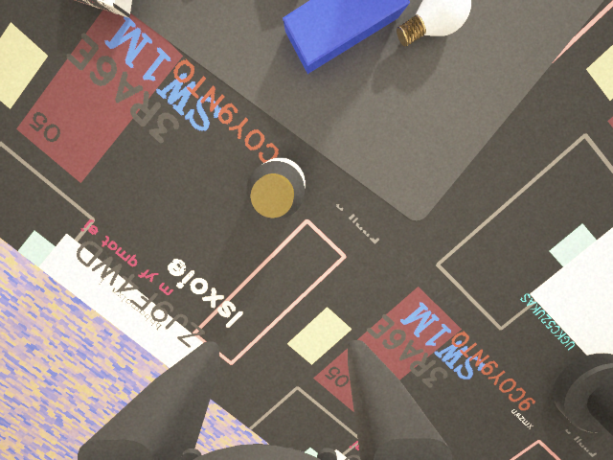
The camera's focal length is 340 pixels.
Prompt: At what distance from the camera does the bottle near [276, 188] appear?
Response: Its depth is about 23.9 cm.

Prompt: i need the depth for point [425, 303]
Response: It's about 36.2 cm away.

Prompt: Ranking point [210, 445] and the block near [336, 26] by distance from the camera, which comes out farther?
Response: The more distant is point [210, 445].

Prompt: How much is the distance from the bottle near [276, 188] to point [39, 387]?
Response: It's about 175.6 cm.

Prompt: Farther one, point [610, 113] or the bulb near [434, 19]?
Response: Point [610, 113] is farther.

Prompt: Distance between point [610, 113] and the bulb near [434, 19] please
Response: About 19.3 cm apart.

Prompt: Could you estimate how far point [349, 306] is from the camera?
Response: Around 36.3 cm.

